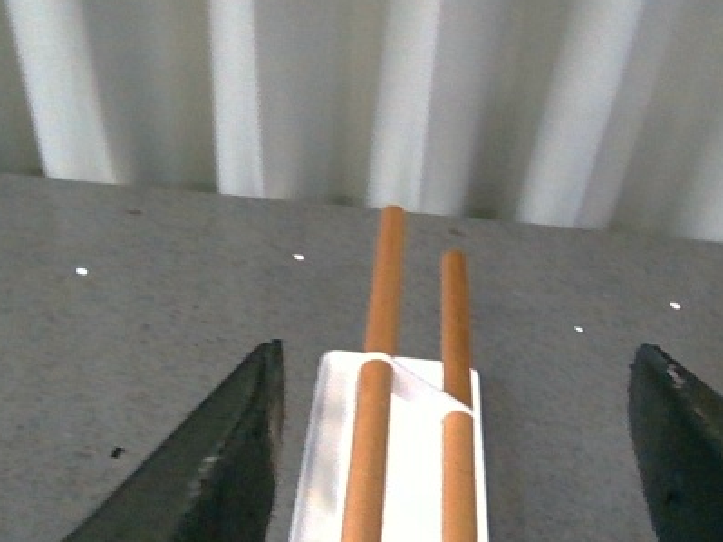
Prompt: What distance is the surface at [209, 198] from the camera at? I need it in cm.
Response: 67.6

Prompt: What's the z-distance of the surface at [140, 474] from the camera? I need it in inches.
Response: 3.0

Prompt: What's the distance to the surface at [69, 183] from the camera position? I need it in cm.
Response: 67.4

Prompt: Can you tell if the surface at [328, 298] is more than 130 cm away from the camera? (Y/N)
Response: N.

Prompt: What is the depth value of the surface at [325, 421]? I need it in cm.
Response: 45.0

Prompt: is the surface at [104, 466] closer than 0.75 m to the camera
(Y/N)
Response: Y.

